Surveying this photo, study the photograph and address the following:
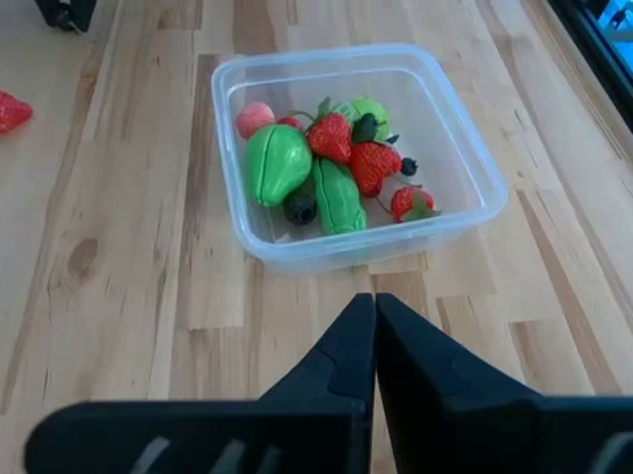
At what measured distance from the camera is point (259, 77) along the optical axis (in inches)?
12.71

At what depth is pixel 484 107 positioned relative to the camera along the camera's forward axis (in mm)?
405

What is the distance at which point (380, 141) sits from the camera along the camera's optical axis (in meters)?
0.346

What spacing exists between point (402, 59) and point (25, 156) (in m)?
0.309

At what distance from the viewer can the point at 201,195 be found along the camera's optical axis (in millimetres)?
335

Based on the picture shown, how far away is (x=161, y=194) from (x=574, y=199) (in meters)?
0.338

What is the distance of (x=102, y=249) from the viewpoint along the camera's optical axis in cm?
30.7

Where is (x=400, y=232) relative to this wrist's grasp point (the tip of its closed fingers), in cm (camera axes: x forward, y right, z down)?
(14.6, 3.4, -2.2)

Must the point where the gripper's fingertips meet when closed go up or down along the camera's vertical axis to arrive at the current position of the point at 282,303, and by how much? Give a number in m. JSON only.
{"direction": "down", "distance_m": 0.026}

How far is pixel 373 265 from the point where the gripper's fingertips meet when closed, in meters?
0.203

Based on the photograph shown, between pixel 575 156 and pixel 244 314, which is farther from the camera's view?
pixel 575 156

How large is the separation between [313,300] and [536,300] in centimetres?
16.1

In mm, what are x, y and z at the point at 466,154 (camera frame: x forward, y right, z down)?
(292, 104, -57)

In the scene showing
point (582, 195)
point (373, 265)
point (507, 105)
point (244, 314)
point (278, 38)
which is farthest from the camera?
point (278, 38)

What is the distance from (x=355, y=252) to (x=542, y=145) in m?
0.226

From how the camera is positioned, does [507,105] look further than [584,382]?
Yes

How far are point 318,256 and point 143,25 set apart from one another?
1.124 feet

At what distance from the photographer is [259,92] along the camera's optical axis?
329mm

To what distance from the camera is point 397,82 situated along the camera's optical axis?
0.349 m

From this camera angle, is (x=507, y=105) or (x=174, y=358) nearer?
(x=174, y=358)

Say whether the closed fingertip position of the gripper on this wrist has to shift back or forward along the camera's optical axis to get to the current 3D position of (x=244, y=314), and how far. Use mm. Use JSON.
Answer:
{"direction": "forward", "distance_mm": 179}

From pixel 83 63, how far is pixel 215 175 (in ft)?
0.611

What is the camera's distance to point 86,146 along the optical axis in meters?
0.355

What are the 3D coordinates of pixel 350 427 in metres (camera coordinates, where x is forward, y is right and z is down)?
(0.035, 0.003, 0.016)

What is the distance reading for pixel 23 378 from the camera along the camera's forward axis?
261mm

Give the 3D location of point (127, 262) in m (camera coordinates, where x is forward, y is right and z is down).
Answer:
(0.303, -0.131, 0.018)

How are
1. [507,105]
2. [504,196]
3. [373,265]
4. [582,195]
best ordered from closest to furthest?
1. [504,196]
2. [373,265]
3. [582,195]
4. [507,105]
